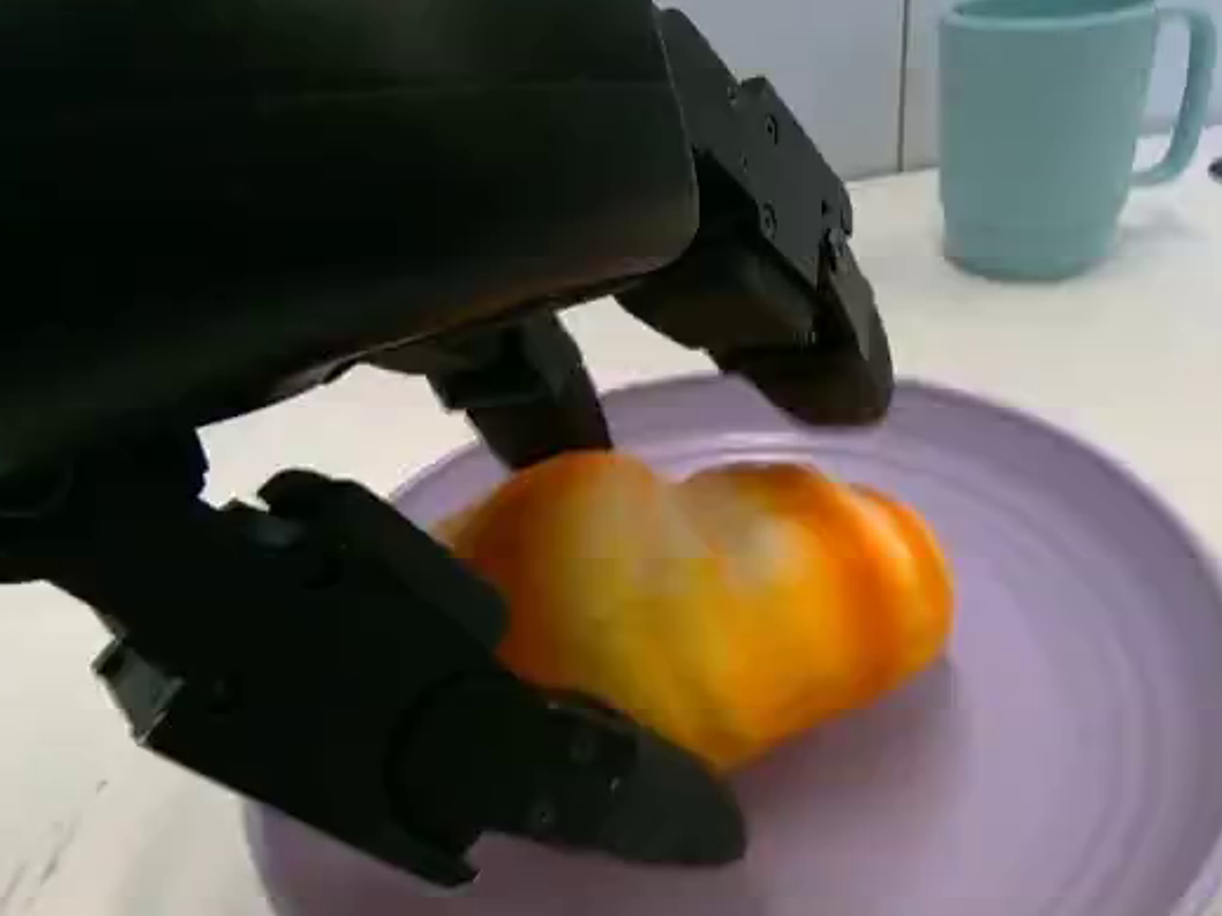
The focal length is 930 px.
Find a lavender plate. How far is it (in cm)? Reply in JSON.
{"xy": [985, 848], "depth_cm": 16.3}
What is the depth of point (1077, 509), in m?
0.21
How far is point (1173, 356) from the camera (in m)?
0.30
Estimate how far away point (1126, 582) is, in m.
0.20
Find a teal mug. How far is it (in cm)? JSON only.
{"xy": [1046, 69], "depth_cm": 31.6}
